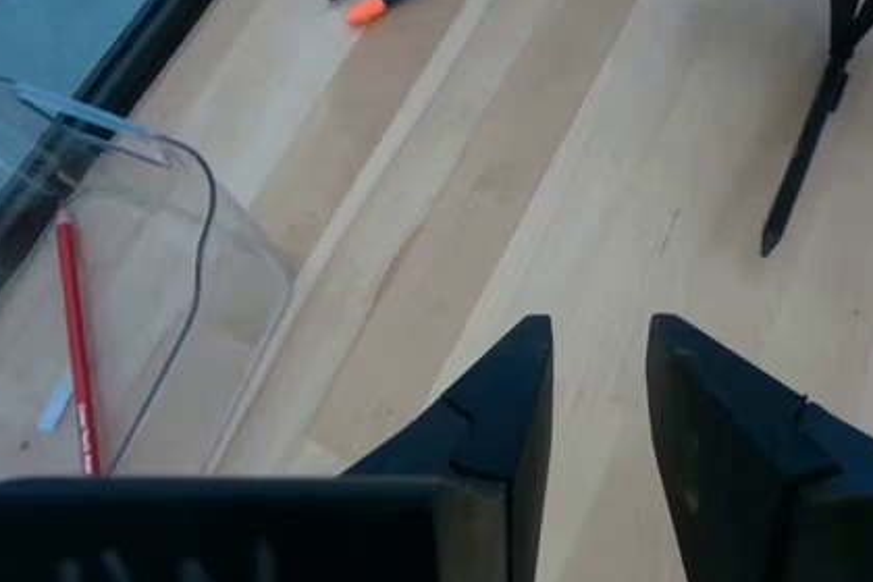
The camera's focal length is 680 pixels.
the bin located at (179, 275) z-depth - 36.4cm.
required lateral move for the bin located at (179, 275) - Left.
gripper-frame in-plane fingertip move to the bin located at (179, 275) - Left 20.6cm, down 8.7cm.
